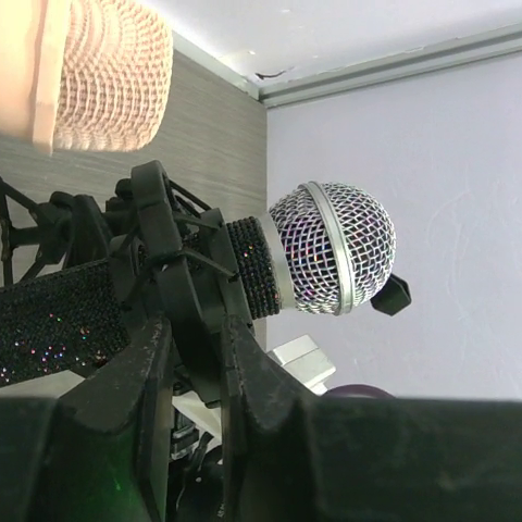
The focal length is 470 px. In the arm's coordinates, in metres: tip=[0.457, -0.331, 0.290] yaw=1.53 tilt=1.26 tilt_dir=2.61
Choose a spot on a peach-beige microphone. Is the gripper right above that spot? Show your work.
Peach-beige microphone: at (49, 67)
Where the gripper would land: (189, 320)
Error right in the image ≈ -0.057 m
Error up in the image ≈ 0.059 m
Image right, in the arm's axes = (cos(yaw), sin(yaw)) = (cos(1.53), sin(1.53)) = (0.041, 0.999)
Image up, in the arm's axes = (-sin(yaw), cos(yaw)) = (-0.999, 0.041)
Move = error right × image right + error up × image up = -0.057 × (0.041, 0.999) + 0.059 × (-0.999, 0.041) = (-0.061, -0.055) m
Target = tip + move = (0.457, -0.331) + (-0.061, -0.055) = (0.396, -0.386) m
Distance to move = √((-0.061)² + (-0.055)²) = 0.082 m
Lined up (within 0.02 m)? 0.082 ≥ 0.02, so no
